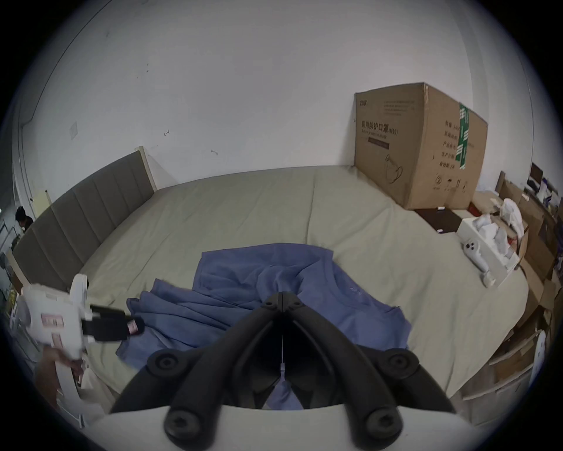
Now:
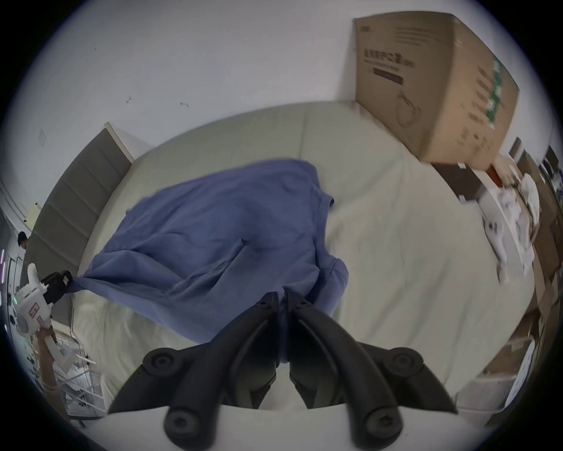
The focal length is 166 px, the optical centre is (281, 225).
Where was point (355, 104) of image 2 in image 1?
[353, 168]
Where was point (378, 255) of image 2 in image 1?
[372, 270]
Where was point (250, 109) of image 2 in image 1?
[268, 167]
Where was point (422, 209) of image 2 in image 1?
[405, 241]
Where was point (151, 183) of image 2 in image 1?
[178, 212]
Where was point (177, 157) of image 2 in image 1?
[204, 196]
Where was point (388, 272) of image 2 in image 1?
[380, 281]
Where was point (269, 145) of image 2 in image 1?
[286, 197]
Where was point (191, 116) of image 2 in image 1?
[217, 164]
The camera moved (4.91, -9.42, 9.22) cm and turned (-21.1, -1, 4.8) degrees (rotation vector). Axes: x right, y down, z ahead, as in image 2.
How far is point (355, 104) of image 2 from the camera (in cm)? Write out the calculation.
Same point in image 1: (353, 168)
Lens distortion: too large to triangulate
Depth ≈ 65.0 cm
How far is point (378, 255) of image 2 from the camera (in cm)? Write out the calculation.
Same point in image 1: (372, 270)
Lens distortion: too large to triangulate
Depth ≈ 25.4 cm
